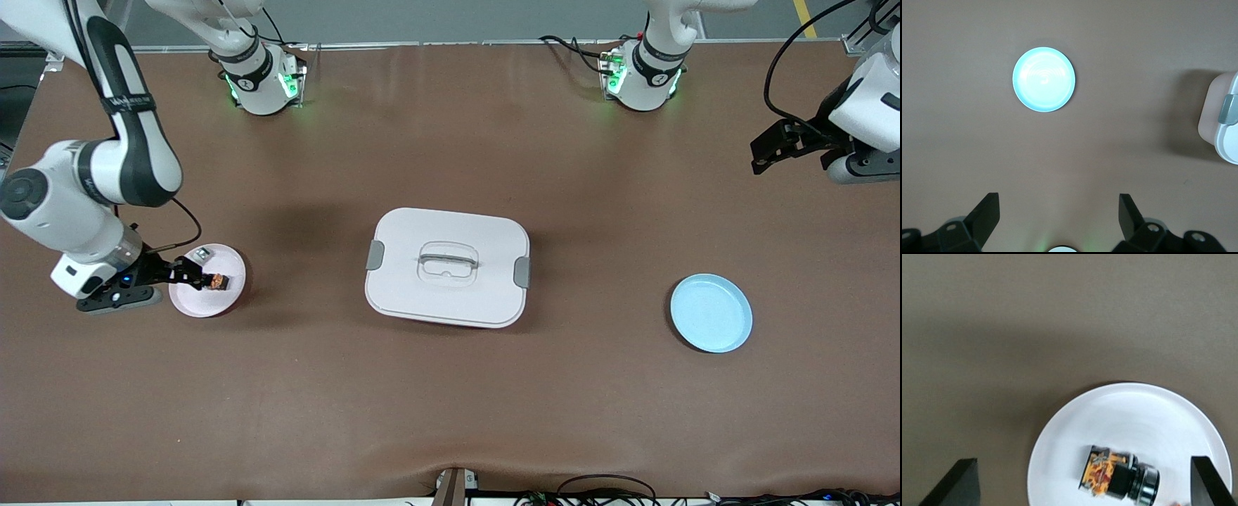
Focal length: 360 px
What's the camera depth reading for the plate located at <1078, 432>? A rough figure will do. Tell me briefly.
Answer:
Around 34 centimeters.
Do I correct left or right to get aligned with the plate located at <1078, 432>? Tell me briefly.
Answer:
Easy: left.
